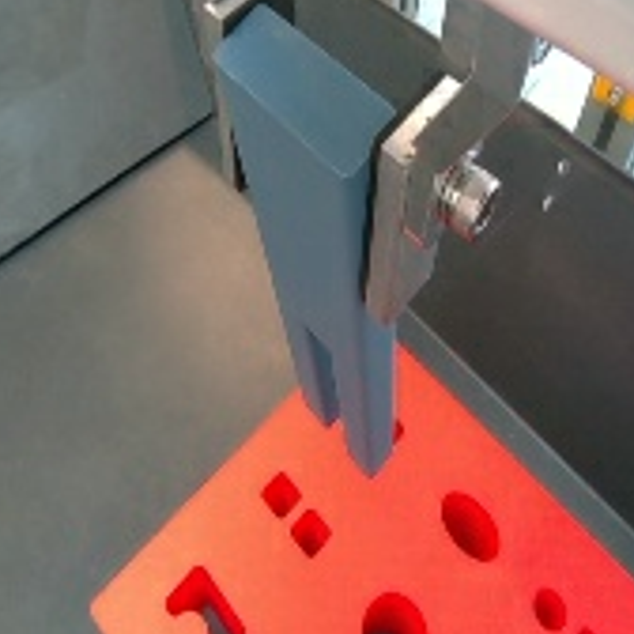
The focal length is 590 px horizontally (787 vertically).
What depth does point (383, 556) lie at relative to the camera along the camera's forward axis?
1.083 feet

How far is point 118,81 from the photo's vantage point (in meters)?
0.543

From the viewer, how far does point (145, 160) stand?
1.815 feet

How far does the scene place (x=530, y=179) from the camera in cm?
38.5

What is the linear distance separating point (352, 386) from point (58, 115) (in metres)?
0.435

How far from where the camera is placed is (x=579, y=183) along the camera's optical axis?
364 mm

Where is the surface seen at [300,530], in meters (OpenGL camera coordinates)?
(-0.010, -0.095, -0.346)

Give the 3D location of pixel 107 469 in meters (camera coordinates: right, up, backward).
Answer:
(-0.144, -0.079, -0.397)

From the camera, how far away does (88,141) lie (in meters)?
0.525

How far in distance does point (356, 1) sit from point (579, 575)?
1.093 ft

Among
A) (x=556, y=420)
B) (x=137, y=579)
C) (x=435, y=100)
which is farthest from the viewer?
(x=556, y=420)

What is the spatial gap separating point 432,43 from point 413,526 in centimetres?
24.3

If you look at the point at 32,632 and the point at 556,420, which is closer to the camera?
the point at 32,632

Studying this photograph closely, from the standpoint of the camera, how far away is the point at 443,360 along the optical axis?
46.5cm

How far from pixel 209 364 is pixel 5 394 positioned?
0.150 meters

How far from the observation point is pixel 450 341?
467 mm

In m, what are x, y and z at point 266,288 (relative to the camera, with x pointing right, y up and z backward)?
(-0.042, 0.017, -0.485)

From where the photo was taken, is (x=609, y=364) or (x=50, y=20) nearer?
(x=609, y=364)

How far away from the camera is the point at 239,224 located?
1.702ft

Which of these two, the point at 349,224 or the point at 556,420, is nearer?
the point at 349,224

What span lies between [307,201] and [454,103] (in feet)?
0.120

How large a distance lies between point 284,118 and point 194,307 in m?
0.367

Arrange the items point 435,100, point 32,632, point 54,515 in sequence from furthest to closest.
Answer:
point 54,515 > point 32,632 > point 435,100
